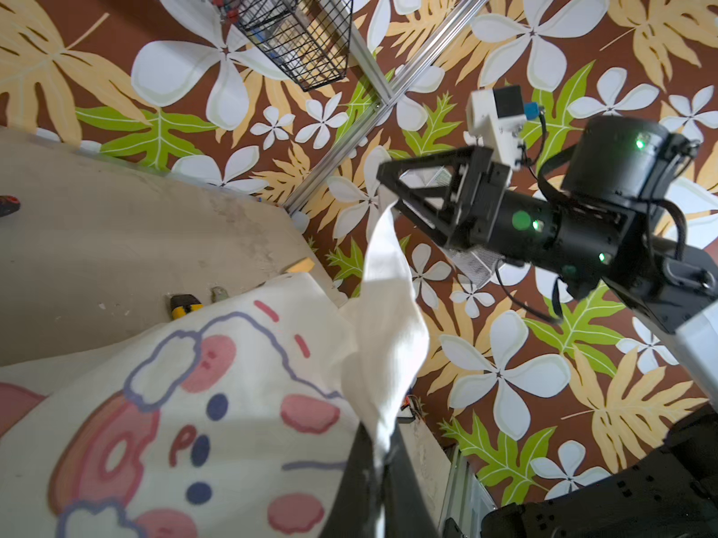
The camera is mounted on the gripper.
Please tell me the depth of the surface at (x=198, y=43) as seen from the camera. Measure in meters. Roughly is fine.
0.45 meters.

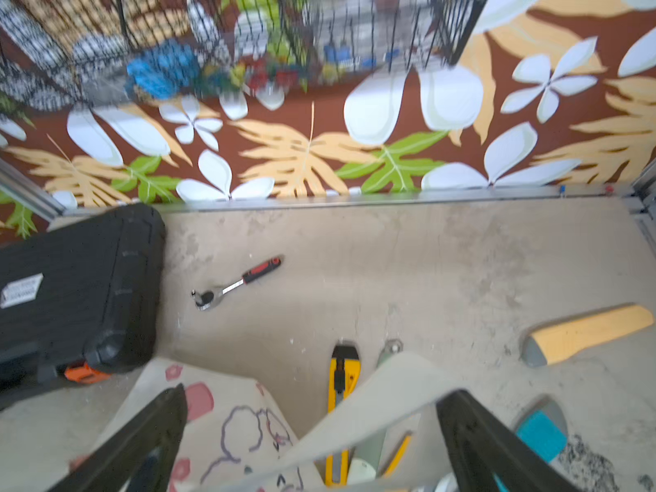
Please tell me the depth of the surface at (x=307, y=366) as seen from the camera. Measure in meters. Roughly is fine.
0.38 meters.

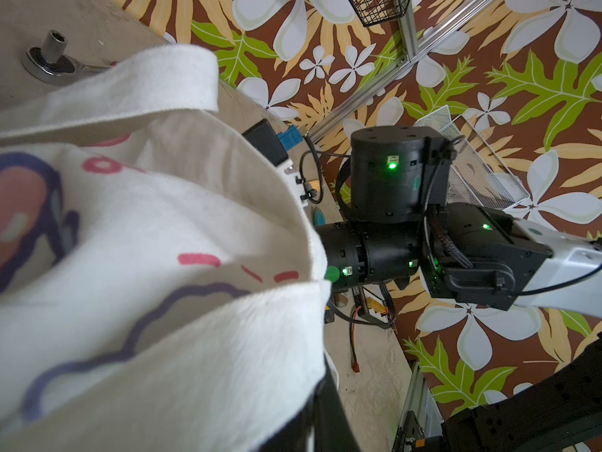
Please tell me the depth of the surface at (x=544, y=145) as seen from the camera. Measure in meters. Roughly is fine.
0.57 meters.

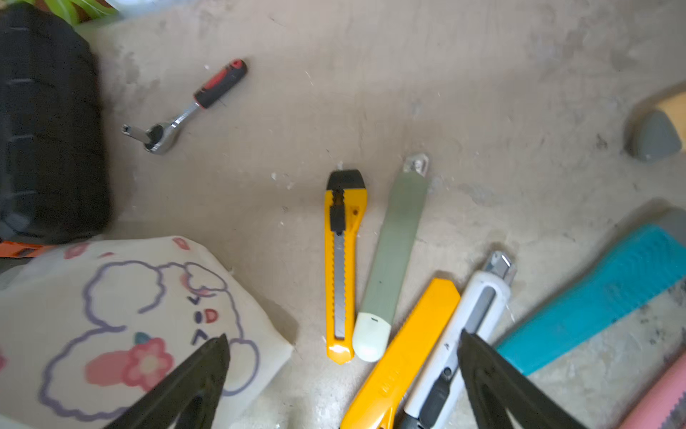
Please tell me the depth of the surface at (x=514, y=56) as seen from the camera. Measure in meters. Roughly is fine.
0.21 meters.

